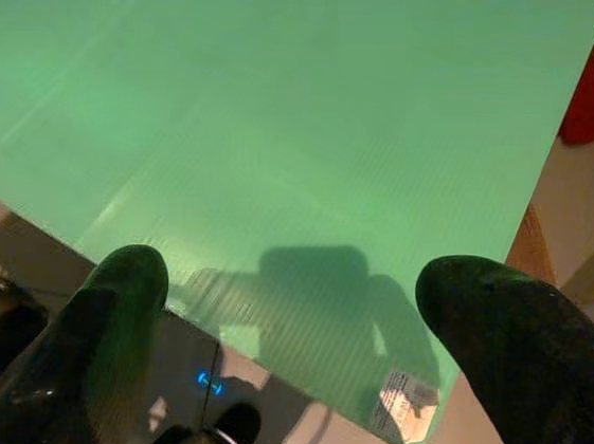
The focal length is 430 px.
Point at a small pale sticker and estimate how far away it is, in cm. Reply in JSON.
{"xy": [408, 404], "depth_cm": 18.0}
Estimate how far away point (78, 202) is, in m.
0.208
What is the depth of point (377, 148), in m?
0.230
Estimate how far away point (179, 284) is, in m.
0.196
